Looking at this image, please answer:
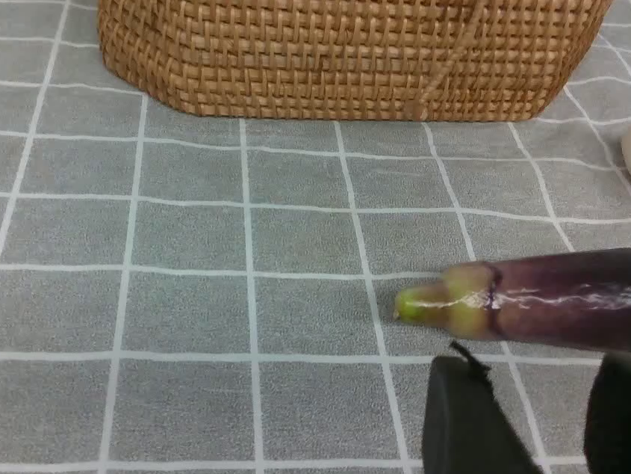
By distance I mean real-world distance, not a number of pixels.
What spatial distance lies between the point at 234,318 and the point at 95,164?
100mm

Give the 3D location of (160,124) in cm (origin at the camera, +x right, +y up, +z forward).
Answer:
(-7.4, 5.4, 31.7)

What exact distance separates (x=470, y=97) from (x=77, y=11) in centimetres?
22.0

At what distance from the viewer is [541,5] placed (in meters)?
0.320

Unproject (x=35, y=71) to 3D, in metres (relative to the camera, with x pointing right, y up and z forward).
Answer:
(-0.139, 0.082, 0.327)

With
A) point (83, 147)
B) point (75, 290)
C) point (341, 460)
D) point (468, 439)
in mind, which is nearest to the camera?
point (468, 439)

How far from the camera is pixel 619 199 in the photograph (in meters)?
0.337

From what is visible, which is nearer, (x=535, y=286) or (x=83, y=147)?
(x=535, y=286)

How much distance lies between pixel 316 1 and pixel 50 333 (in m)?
0.178

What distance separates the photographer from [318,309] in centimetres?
25.7

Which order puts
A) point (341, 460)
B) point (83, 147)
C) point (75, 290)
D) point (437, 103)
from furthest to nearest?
point (437, 103), point (83, 147), point (75, 290), point (341, 460)

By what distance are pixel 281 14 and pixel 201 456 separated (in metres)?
0.189

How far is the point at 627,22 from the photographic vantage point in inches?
18.83

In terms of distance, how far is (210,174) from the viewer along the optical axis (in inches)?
11.74

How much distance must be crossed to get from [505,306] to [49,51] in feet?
0.846

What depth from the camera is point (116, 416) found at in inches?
8.30

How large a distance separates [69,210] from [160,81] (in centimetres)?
8.4

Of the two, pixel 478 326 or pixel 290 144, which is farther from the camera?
pixel 290 144

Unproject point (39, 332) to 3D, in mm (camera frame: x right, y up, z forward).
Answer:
(-95, -33, 226)

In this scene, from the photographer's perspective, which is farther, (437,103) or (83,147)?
(437,103)

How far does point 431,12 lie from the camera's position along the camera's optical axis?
309 mm

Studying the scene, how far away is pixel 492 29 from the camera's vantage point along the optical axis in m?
0.322

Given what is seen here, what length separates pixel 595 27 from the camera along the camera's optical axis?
0.346 metres
